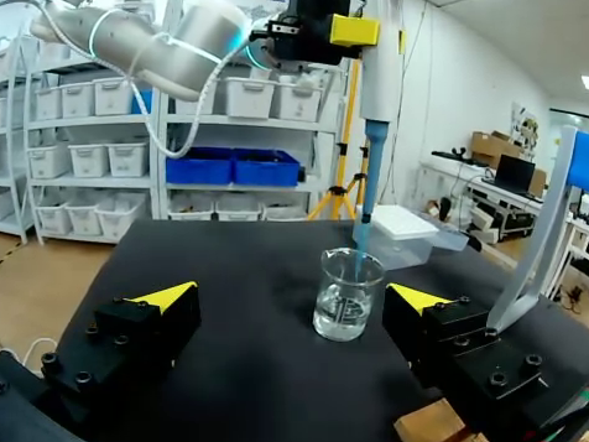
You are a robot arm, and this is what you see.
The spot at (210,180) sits 60.7 in from the camera.
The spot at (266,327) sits 10.4 in from the camera.
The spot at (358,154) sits 89.3 in from the camera.
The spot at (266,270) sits 14.6 in from the camera.
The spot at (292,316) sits 11.3 in from the camera.
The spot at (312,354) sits 9.3 in from the camera.
